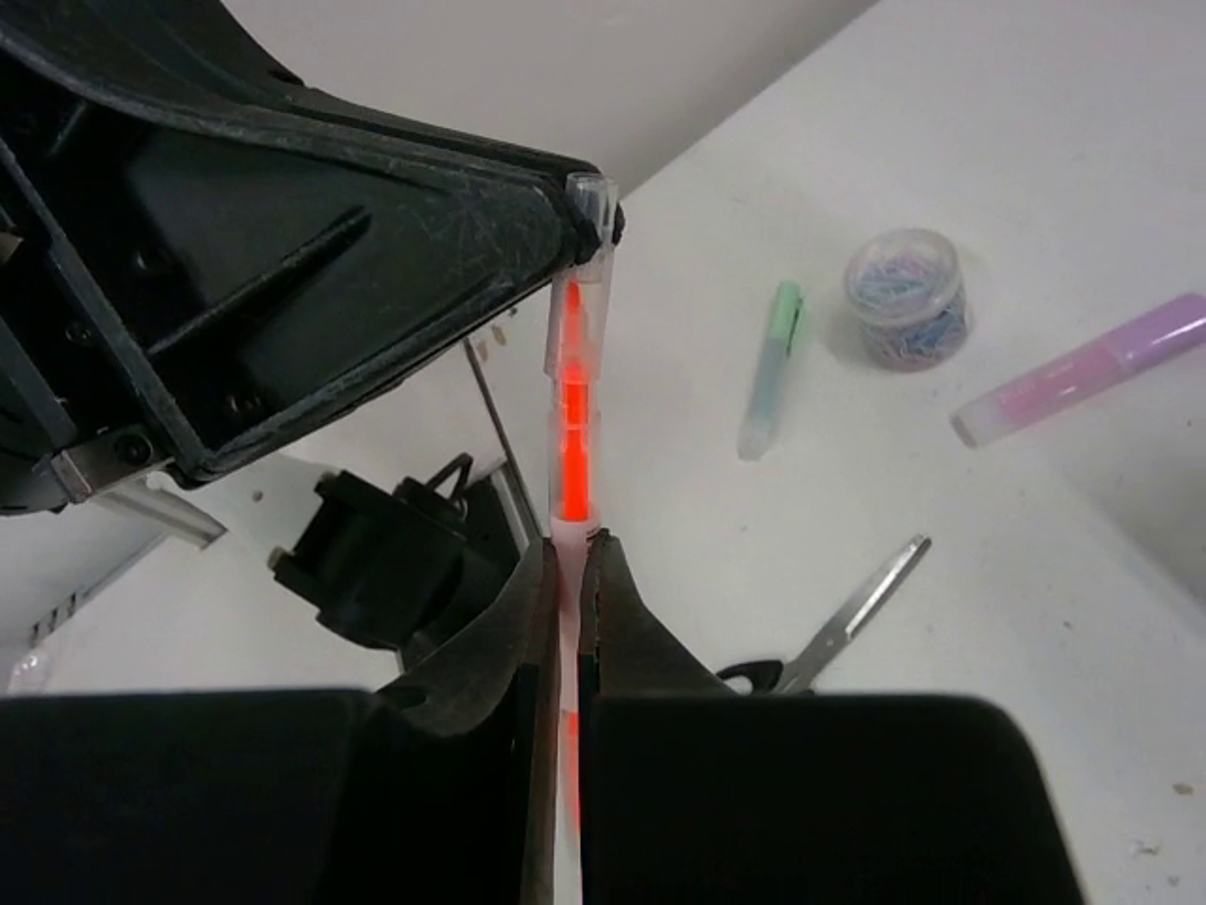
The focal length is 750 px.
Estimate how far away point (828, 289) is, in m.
0.475
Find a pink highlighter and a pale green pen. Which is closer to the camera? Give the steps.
Pink highlighter: at (1171, 329), depth ≈ 34.3 cm
Pale green pen: at (760, 425), depth ≈ 43.9 cm
Compare the depths: 34.3 < 43.9
Answer: pink highlighter
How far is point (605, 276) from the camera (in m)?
0.123
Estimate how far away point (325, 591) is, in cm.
36.5
